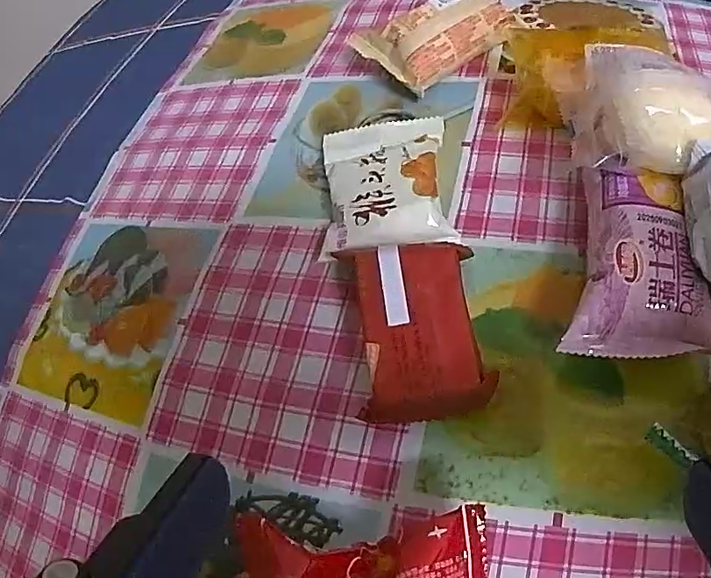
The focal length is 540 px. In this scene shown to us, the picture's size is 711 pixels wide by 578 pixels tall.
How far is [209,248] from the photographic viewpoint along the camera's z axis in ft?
0.936

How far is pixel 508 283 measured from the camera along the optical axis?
0.744ft

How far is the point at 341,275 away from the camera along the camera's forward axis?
25.2cm

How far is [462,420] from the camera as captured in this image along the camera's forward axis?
0.658 feet

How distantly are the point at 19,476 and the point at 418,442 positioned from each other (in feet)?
0.726

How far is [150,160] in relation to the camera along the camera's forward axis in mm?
347

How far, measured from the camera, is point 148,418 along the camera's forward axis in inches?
9.41

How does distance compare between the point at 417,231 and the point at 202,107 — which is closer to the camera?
the point at 417,231

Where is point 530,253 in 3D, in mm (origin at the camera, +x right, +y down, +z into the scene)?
(78, -16, 233)

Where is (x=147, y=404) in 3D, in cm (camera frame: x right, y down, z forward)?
(-10.2, 5.4, 24.3)

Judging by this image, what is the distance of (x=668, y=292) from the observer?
16.9 cm

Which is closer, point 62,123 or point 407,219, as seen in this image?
point 407,219

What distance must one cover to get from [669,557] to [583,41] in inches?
9.47

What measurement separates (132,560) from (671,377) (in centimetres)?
19.7

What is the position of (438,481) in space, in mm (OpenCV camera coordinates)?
(30, 72, 190)

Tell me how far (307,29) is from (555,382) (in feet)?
1.085

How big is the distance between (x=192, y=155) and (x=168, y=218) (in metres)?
0.051

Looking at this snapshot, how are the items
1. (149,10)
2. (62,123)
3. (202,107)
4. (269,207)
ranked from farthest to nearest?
(149,10)
(62,123)
(202,107)
(269,207)

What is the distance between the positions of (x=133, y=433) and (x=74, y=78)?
1.370 feet

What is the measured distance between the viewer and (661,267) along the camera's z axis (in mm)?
174

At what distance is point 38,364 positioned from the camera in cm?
27.9

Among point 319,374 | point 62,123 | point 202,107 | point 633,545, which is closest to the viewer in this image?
point 633,545
